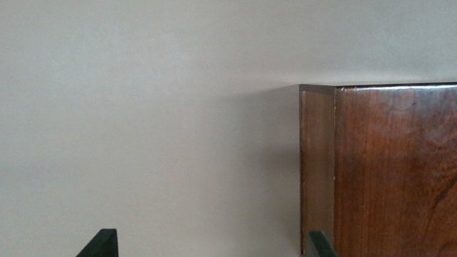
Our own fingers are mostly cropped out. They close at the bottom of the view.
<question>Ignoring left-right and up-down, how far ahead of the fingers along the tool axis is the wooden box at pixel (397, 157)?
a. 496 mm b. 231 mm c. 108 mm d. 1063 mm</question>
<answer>b</answer>
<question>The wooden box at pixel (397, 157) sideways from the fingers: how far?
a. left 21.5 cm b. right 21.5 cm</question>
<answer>b</answer>
